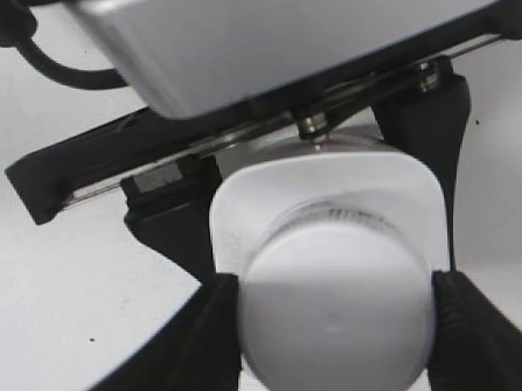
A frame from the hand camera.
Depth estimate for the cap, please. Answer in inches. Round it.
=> 4 inches
